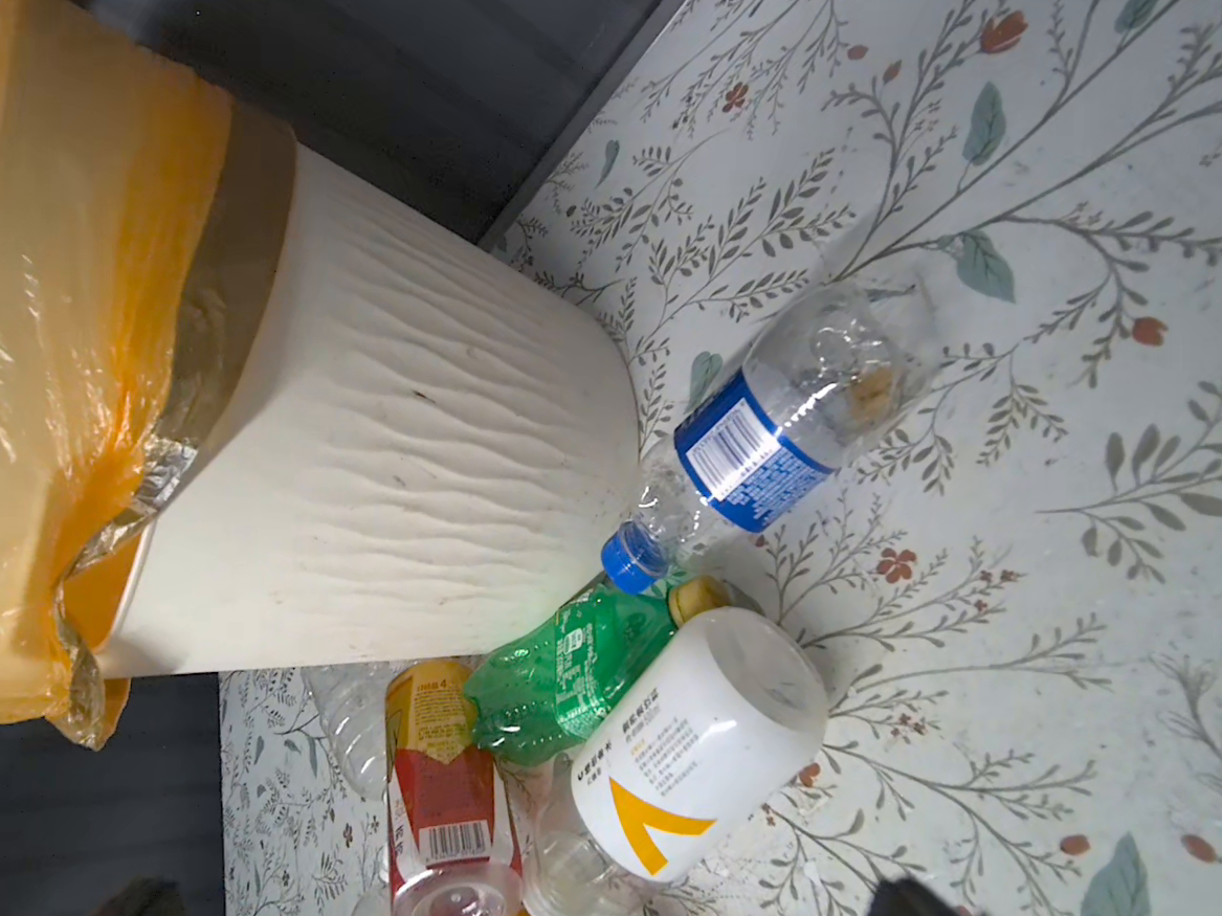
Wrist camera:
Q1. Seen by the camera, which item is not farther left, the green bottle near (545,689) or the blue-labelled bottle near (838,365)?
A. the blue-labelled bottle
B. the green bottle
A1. A

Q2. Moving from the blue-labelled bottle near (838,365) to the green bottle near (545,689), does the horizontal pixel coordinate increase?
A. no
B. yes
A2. A

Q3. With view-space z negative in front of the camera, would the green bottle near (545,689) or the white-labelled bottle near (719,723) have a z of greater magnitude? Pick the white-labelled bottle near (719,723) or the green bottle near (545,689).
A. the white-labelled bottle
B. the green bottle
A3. B

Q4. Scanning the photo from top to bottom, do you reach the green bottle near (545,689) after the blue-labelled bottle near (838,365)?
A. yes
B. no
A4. A

